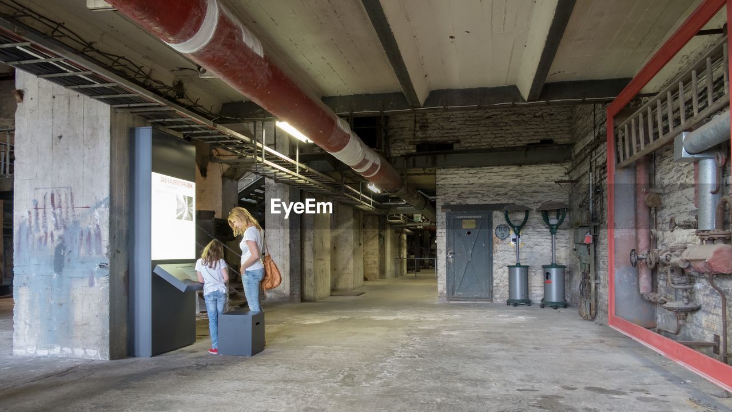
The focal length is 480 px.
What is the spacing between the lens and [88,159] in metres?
5.47

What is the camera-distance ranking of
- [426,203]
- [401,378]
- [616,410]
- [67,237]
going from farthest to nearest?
[426,203] > [67,237] > [401,378] > [616,410]

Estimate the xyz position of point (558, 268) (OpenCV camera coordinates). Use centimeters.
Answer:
(398, 129, 998)

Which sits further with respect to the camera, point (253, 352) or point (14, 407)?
point (253, 352)

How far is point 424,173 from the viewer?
12.8 meters

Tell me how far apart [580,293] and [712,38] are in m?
5.25

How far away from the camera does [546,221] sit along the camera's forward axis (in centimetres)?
1045

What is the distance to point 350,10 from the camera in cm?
486

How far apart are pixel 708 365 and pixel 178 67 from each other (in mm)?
6659

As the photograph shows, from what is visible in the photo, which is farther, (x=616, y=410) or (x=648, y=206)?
(x=648, y=206)

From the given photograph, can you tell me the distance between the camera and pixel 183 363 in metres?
5.22

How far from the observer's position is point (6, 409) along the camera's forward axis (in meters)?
3.71

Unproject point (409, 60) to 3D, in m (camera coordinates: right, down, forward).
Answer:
(0.52, -1.74, 5.76)

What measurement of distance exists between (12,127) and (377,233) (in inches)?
505

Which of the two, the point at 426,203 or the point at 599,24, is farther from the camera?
the point at 426,203

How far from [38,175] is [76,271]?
4.12 ft

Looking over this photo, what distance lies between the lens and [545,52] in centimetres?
520

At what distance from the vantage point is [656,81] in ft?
19.8

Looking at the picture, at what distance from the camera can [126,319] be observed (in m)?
5.55

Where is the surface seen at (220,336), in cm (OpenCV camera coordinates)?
(-170, 153, 564)

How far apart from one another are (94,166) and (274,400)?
11.3 feet

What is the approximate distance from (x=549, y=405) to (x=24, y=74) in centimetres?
665

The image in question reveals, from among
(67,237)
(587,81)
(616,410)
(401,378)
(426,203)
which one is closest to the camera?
(616,410)
